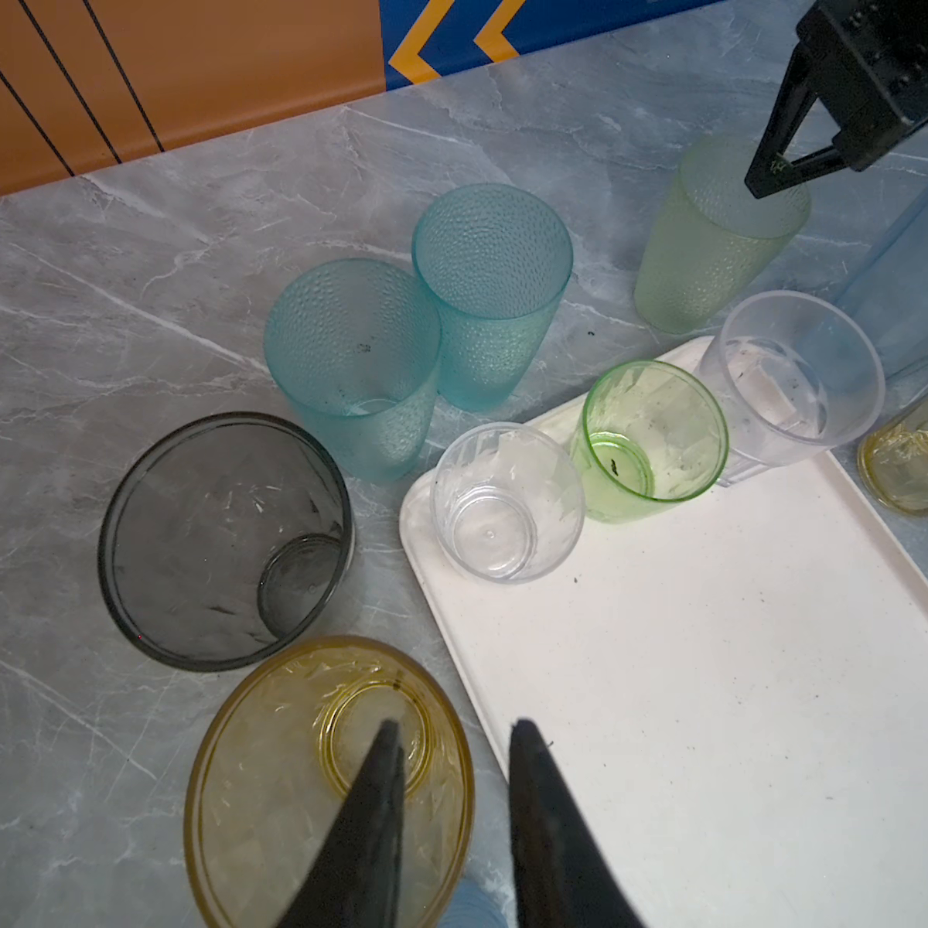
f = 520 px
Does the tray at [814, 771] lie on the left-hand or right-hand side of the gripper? right
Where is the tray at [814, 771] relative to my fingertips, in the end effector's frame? right by 19.6 centimeters; down by 18.4 centimeters; forward by 11.7 centimeters
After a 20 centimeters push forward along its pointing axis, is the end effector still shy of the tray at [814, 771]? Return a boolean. false
